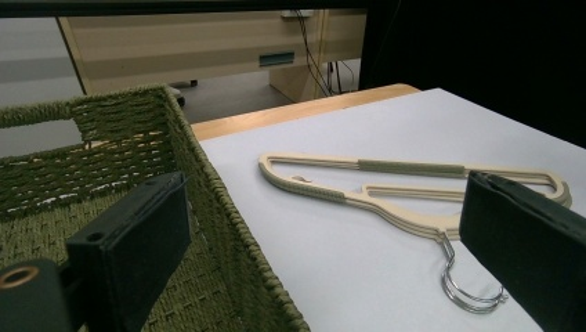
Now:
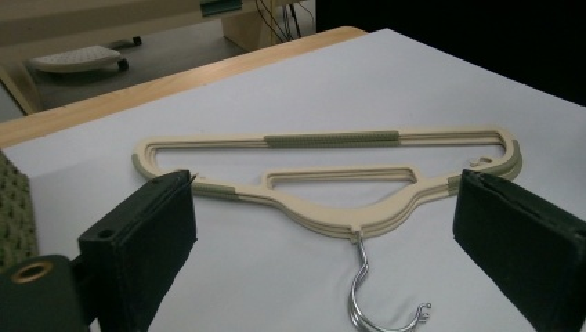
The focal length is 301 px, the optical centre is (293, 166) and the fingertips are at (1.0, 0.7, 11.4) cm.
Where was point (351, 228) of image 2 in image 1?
[438, 230]
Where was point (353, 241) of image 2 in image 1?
[439, 241]
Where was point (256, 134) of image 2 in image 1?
[350, 158]
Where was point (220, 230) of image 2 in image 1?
[334, 222]
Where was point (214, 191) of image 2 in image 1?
[326, 194]
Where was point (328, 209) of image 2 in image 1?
[417, 215]
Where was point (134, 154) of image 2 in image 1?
[260, 163]
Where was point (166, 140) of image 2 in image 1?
[281, 155]
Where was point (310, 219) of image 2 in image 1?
[406, 220]
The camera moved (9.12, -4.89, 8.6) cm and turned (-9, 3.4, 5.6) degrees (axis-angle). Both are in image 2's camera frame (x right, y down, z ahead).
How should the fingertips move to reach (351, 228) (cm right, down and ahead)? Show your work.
Same point in image 1: (438, 230)
Lens distortion: small
With the camera's turn undone = (438, 230) rotated by (9, -3.4, -5.6) degrees = (417, 168)
Parallax in x = 417 - 351 = 66 px
Pixels from centre = 417 - 293 = 124 px
Depth = (focal length * move right - pixels from centre * move ahead) / parallax = (301 * 9.12 - 124 * 8.6) / 66 = (2745.12 - 1066.4) / 66 = 1678.72 / 66 = 25.4 cm
Right of the camera = (x - centre x) * depth / focal length = (351 - 293) * 25.4 / 301 = 4.9 cm
Down from the camera = (y - centre y) * depth / focal length = (228 - 166) * 25.4 / 301 = 5.2 cm
Offset = (right, down, depth) - fingertips = (4.9, 5.2, 25.4) - (1.0, 0.7, 11.4) = (3.9, 4.5, 14.0) cm
Between the fingers? no
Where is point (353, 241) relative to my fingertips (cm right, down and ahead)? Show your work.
Same point in image 1: (439, 241)
Lens distortion: small
With the camera's turn undone = (439, 241) rotated by (9, -3.4, -5.6) degrees = (419, 178)
Parallax in x = 419 - 353 = 66 px
Pixels from centre = 419 - 293 = 126 px
Depth = (focal length * move right - pixels from centre * move ahead) / parallax = (301 * 9.12 - 126 * 8.6) / 66 = (2745.12 - 1083.6) / 66 = 1661.52 / 66 = 25.2 cm
Right of the camera = (x - centre x) * depth / focal length = (353 - 293) * 25.2 / 301 = 5.0 cm
Down from the camera = (y - centre y) * depth / focal length = (241 - 166) * 25.2 / 301 = 6.3 cm
Offset = (right, down, depth) - fingertips = (5.0, 6.3, 25.2) - (1.0, 0.7, 11.4) = (4.0, 5.6, 13.8) cm
Between the fingers? no
